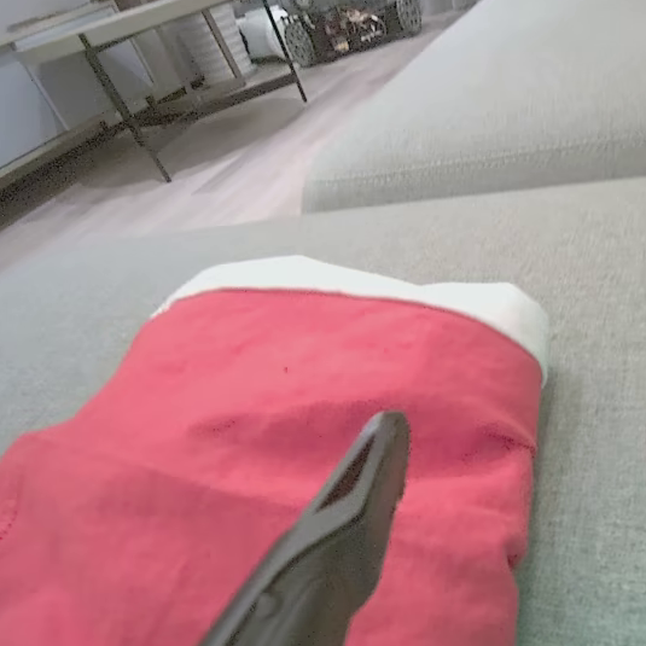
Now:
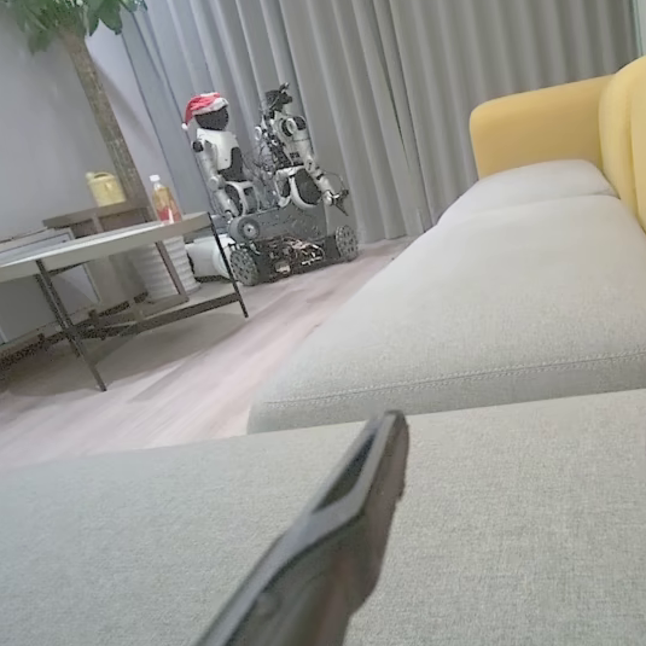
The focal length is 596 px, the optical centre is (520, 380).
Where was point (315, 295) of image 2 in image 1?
[377, 75]
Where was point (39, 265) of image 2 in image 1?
[83, 39]
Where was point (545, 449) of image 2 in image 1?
out of view
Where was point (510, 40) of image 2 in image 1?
out of view
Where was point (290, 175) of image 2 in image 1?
out of view
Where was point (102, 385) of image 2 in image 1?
[166, 176]
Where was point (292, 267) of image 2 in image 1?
[351, 44]
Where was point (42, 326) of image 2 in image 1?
[101, 113]
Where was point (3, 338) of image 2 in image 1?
[64, 126]
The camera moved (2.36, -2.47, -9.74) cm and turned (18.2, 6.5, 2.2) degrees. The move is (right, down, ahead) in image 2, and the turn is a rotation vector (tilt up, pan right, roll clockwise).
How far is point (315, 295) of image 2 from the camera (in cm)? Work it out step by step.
Match in image 1: (377, 75)
Lens distortion: small
With the camera's turn undone = (377, 75) rotated by (-18.2, -6.5, -2.2) degrees = (314, 287)
Disparity in y = 287 - 295 = -8 px, too small to triangulate
Depth by eye ≈ 270.2 cm
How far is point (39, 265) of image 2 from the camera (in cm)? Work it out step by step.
Match in image 1: (83, 39)
Lens distortion: too large to triangulate
Depth by eye ≈ 183.8 cm
